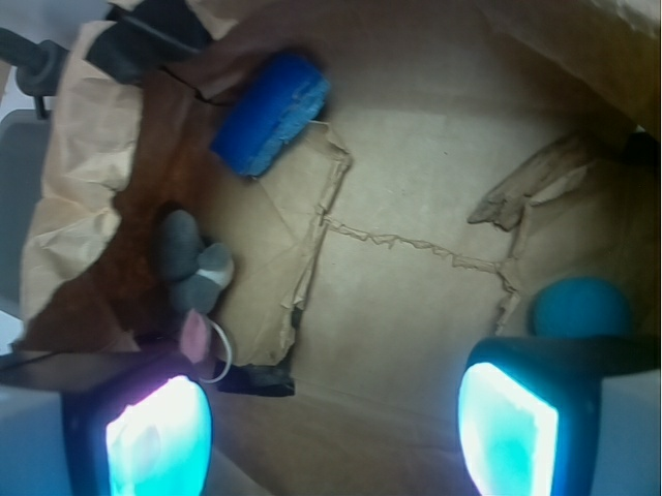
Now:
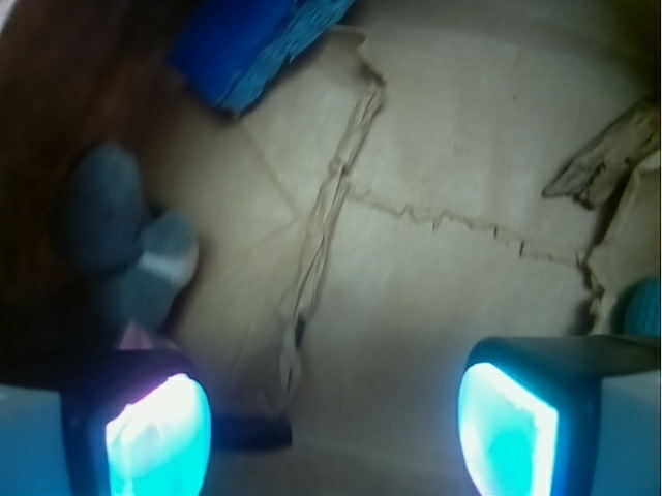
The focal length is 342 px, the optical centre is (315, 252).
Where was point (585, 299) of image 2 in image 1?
[504, 298]
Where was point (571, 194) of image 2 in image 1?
[490, 221]
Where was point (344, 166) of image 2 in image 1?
[324, 209]
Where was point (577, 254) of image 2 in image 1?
[495, 265]
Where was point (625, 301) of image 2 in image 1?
[536, 299]
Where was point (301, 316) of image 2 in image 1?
[296, 307]
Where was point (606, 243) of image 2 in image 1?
[513, 256]
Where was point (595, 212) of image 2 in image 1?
[511, 233]
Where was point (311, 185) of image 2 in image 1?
[305, 221]
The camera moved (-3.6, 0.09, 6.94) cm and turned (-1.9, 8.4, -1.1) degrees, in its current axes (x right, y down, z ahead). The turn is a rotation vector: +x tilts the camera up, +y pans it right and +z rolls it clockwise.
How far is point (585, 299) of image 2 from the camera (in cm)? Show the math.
In image 1: (504, 298)
Lens distortion: too large to triangulate
Depth by eye ≈ 13.5 cm
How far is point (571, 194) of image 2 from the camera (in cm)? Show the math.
In image 1: (490, 221)
Lens distortion: too large to triangulate
Depth by eye ≈ 13.6 cm
